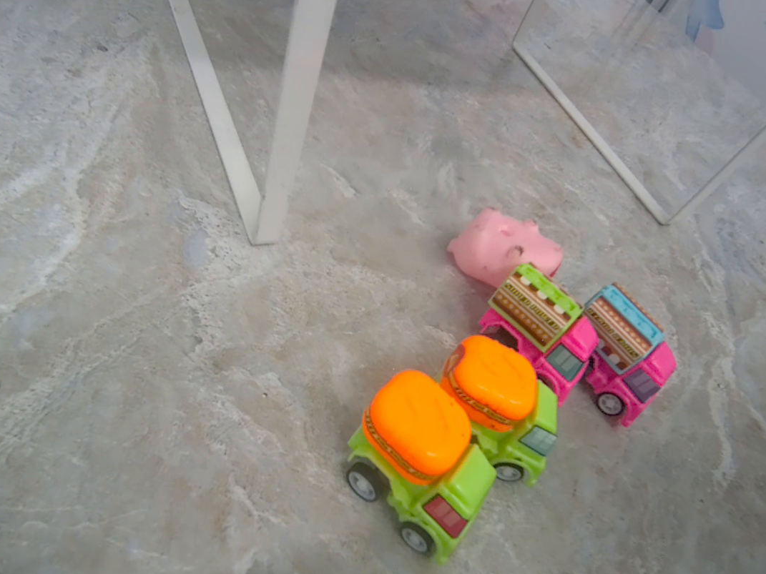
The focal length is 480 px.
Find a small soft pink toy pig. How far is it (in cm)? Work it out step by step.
Position in the image: (500, 241)
Edges: (463, 232), (555, 272)
Size in pixels = √((555 - 463)² + (272 - 232)²) = 100 px
Real size ≈ 4.3 cm
Distance = focal length · real size / size in pixels = 480 · 4.3 / 100 = 20.6 cm
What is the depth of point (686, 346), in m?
0.26
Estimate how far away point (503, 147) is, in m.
0.32
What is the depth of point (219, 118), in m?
0.24
